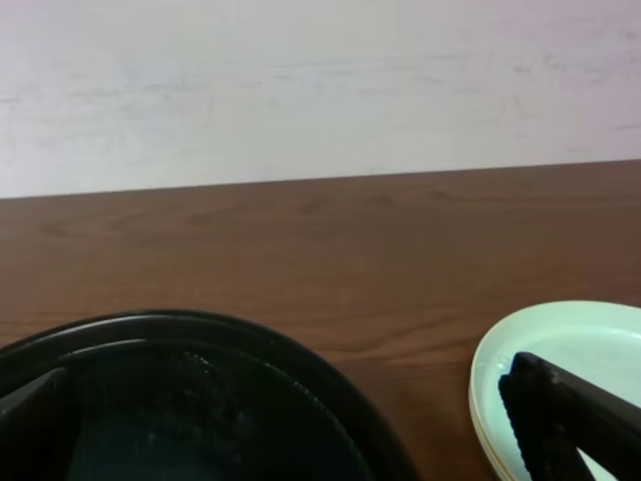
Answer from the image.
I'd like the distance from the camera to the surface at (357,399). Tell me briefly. 27.8 centimetres or so.
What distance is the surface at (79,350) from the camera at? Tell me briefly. Somewhere near 31.8 centimetres.
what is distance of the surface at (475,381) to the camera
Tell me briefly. 27.6 centimetres or so.
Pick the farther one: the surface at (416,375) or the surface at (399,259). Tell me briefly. The surface at (399,259) is the farther one.
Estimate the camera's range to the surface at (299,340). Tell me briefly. I'd say 34.4 centimetres.
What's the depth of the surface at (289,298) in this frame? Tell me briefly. Its depth is about 39.1 centimetres.
